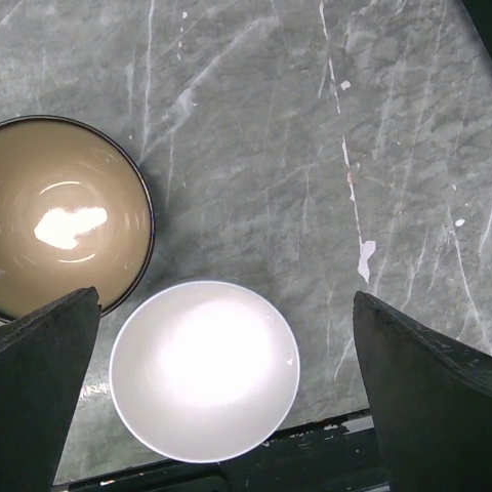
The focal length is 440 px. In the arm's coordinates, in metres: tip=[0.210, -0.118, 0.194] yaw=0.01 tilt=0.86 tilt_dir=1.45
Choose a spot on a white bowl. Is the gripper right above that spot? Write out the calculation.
White bowl: at (205, 358)
Going straight down, the gripper lands at: (198, 261)
Offset right in the image ≈ 0.005 m
Offset up in the image ≈ -0.070 m
Image right, in the arm's axes = (cos(yaw), sin(yaw)) = (cos(0.01), sin(0.01)) = (1.000, 0.010)
Image up, in the arm's axes = (-sin(yaw), cos(yaw)) = (-0.010, 1.000)
Move = offset right · image right + offset up · image up = 0.005 · (1.000, 0.010) + (-0.070) · (-0.010, 1.000) = (0.006, -0.070) m
Target = tip + move = (0.210, -0.118) + (0.006, -0.070) = (0.216, -0.188) m
Length of the move = √(0.006² + (-0.070)²) = 0.070 m
Lined up (within 0.02 m)? 0.070 ≥ 0.02, so no
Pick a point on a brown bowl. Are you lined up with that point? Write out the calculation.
Brown bowl: at (45, 220)
Going straight down, the gripper lands at: (198, 261)
Offset right in the image ≈ -0.105 m
Offset up in the image ≈ 0.029 m
Image right, in the arm's axes = (cos(yaw), sin(yaw)) = (cos(0.01), sin(0.01)) = (1.000, 0.010)
Image up, in the arm's axes = (-sin(yaw), cos(yaw)) = (-0.010, 1.000)
Move = offset right · image right + offset up · image up = -0.105 · (1.000, 0.010) + 0.029 · (-0.010, 1.000) = (-0.105, 0.028) m
Target = tip + move = (0.210, -0.118) + (-0.105, 0.028) = (0.105, -0.090) m
Length of the move = √((-0.105)² + 0.028²) = 0.109 m
Lined up (within 0.02 m)? 0.109 ≥ 0.02, so no
